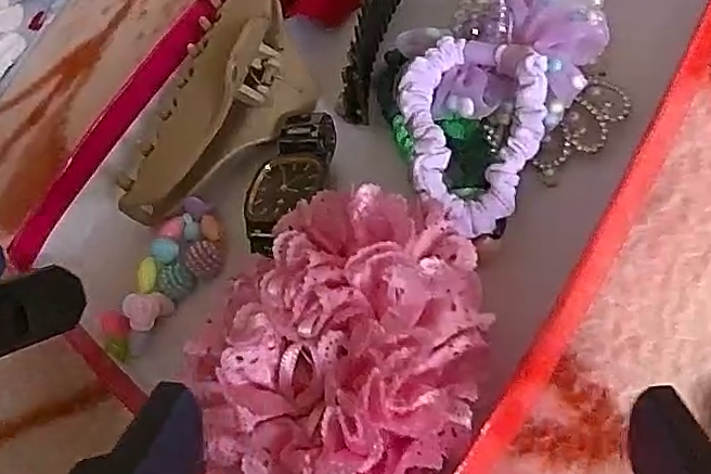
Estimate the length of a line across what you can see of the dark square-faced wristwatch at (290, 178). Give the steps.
Real size ~ 5.4 cm
Edge pixels: (252, 251), (325, 114)
Size in the image = sqrt((325 - 252)**2 + (251 - 114)**2) = 155 px
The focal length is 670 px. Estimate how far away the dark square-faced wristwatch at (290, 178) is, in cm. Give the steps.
Distance = focal length * real size / size in the image = 670 * 5.4 / 155 = 23.3 cm
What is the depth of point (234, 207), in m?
0.240
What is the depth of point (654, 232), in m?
0.183
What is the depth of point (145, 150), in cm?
24.3
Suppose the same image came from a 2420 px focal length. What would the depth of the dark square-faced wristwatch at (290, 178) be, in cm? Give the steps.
Distance = focal length * real size / size in the image = 2420 * 5.4 / 155 = 84.3 cm
